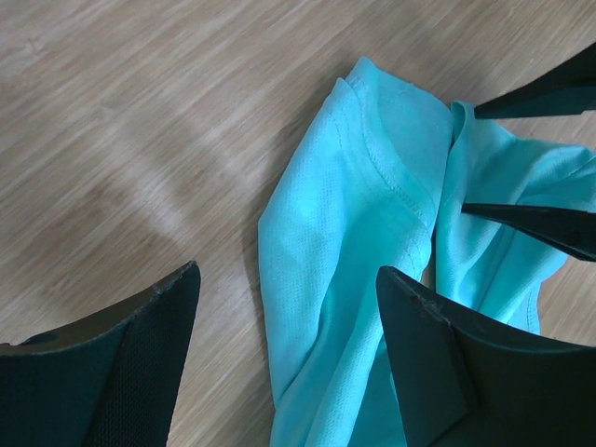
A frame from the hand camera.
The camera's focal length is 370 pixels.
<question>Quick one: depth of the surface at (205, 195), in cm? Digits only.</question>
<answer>16.8</answer>
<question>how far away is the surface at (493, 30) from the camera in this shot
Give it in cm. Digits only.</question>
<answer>24.3</answer>
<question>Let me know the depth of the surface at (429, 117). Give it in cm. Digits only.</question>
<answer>21.9</answer>
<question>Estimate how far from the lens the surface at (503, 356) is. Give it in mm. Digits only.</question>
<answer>61</answer>
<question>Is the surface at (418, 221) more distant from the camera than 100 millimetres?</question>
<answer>Yes.</answer>
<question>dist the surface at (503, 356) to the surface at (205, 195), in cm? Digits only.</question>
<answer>13.6</answer>
